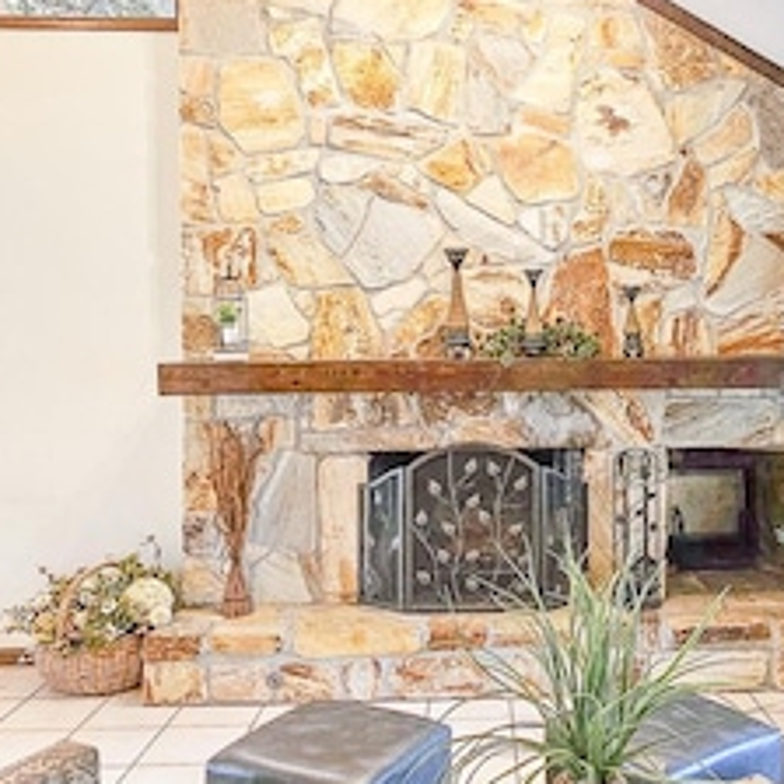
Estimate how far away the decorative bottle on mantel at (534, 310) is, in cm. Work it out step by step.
Opposite edges: (535, 267), (535, 357)
Physical span: about 38.3 cm
Apparent span = 357 - 267 = 90 px
Focal length: about 970 px
Depth = focal length * physical span / apparent span = 970 * 38.3 / 90 = 412.8 cm
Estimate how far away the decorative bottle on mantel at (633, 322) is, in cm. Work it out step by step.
Opposite edges: (633, 285), (633, 359)
Physical span: about 32.2 cm
Apparent span = 359 - 285 = 74 px
Depth = focal length * physical span / apparent span = 970 * 32.2 / 74 = 422.1 cm
